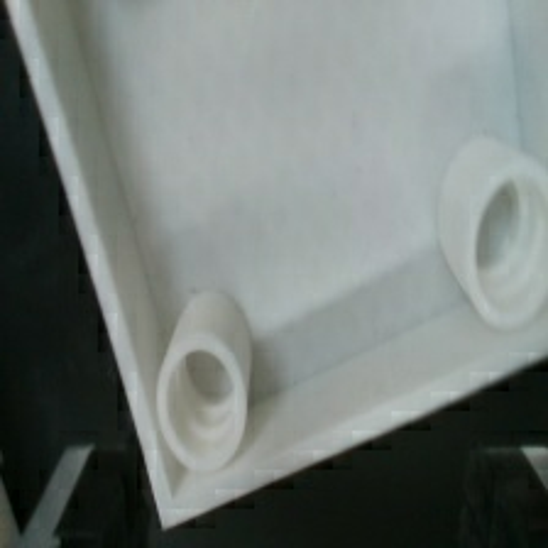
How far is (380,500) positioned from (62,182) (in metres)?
0.161

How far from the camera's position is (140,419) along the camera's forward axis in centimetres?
13.9

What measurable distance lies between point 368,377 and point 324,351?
0.021 m

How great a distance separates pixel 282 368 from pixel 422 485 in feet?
0.246

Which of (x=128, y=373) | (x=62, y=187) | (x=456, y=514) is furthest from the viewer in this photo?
(x=456, y=514)

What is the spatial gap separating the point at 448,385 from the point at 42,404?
0.172 metres

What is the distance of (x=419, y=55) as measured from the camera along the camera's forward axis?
0.147 m

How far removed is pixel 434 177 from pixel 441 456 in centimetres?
7.5

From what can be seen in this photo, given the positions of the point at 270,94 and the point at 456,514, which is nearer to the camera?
the point at 270,94

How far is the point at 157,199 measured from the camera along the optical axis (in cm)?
15.6

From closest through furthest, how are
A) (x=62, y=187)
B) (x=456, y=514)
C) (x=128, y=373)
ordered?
(x=128, y=373) → (x=62, y=187) → (x=456, y=514)

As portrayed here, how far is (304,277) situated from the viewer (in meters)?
0.163

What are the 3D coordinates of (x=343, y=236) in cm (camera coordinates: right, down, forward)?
(2.7, -0.8, 16.0)

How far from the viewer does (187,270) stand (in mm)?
162

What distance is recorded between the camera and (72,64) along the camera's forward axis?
0.139 meters

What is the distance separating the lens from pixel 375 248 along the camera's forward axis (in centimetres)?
16.1

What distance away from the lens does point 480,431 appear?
178mm

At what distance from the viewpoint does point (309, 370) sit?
170 millimetres

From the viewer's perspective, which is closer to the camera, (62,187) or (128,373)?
(128,373)

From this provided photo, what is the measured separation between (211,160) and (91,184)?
44 mm

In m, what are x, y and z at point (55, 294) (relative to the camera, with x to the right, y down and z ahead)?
(-0.095, 0.006, 0.165)

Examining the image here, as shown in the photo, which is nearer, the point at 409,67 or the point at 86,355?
the point at 409,67

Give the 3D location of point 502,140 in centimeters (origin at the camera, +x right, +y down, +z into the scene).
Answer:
(8.8, -2.9, 15.3)
